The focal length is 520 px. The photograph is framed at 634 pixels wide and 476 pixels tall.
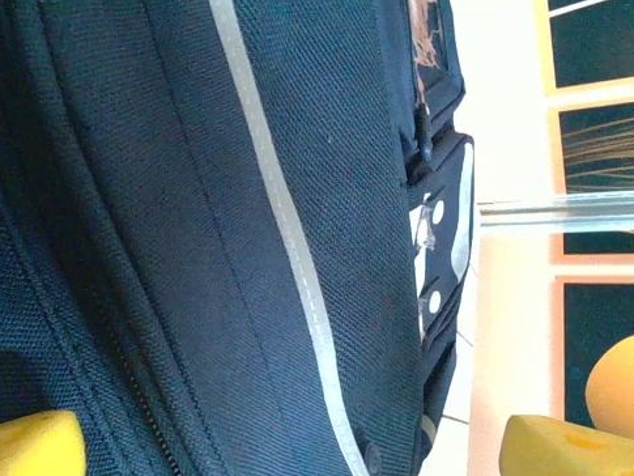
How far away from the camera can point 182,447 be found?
0.102m

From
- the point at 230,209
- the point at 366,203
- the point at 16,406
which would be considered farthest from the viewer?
the point at 366,203

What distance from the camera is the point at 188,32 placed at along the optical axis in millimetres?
113

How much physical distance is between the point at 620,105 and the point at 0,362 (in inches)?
24.98

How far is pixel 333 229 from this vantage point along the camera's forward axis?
0.548 feet

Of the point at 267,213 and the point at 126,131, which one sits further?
the point at 267,213

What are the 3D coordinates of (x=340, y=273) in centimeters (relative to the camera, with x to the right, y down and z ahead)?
(0.7, 1.2, 17.0)

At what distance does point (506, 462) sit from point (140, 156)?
0.089 metres

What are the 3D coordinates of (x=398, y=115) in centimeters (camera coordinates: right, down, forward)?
(3.3, -5.0, 21.7)

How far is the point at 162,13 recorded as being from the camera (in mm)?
106

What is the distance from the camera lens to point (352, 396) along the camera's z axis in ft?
0.563

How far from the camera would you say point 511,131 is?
63.1 centimetres

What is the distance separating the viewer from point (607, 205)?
2.471ft

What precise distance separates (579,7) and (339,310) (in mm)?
423

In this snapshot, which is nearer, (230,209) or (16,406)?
(16,406)

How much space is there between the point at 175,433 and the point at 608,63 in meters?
0.555

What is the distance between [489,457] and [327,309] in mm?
658

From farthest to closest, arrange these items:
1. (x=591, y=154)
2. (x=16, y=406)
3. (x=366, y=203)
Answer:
1. (x=591, y=154)
2. (x=366, y=203)
3. (x=16, y=406)

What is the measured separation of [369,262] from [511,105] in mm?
468

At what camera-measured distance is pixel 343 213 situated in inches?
6.81

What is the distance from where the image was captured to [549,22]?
47.5 centimetres

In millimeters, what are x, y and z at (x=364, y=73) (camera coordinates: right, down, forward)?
(16, -57, 183)

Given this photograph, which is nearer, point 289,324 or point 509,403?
point 289,324
